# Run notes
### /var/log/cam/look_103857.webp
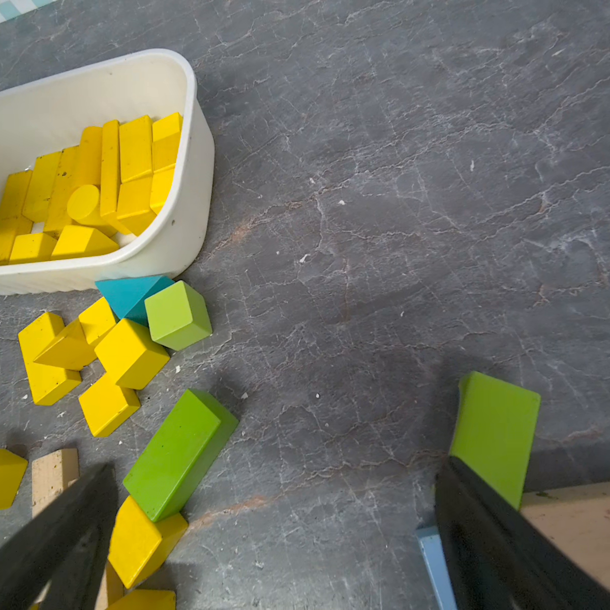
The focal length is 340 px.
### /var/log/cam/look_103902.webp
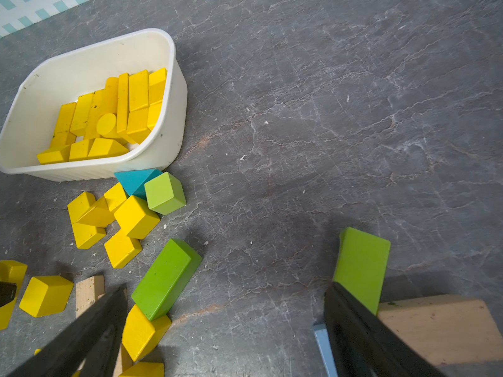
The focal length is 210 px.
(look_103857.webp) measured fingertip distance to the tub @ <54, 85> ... 337 millimeters.
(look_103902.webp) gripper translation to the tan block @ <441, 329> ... Right: 134 millimeters, down: 46 millimeters, forward: 17 millimeters.
